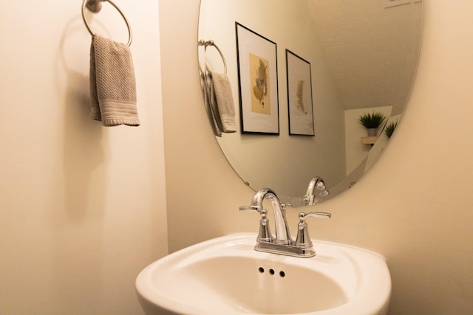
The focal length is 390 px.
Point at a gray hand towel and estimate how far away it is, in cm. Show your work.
Position in the image: (112, 83)
Endpoints: (106, 38), (117, 125)
Size in the image = √((117 - 106)² + (125 - 38)²) = 88 px
Real size ≈ 22.7 cm
Depth = focal length × real size / size in the image = 390 × 22.7 / 88 = 100.6 cm
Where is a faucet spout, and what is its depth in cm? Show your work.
Position in the image: (277, 214)
Endpoints: (261, 189), (290, 243)
Size in the image = √((290 - 261)² + (243 - 189)²) = 61 px
Real size ≈ 15.4 cm
Depth = focal length × real size / size in the image = 390 × 15.4 / 61 = 98.5 cm
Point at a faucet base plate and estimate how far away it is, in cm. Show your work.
Position in the image: (285, 249)
Endpoints: (254, 246), (315, 253)
Size in the image = √((315 - 254)² + (253 - 246)²) = 61 px
Real size ≈ 15.2 cm
Depth = focal length × real size / size in the image = 390 × 15.2 / 61 = 97.2 cm
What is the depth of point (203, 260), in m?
0.985
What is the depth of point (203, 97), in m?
1.202
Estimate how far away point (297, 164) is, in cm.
103.9
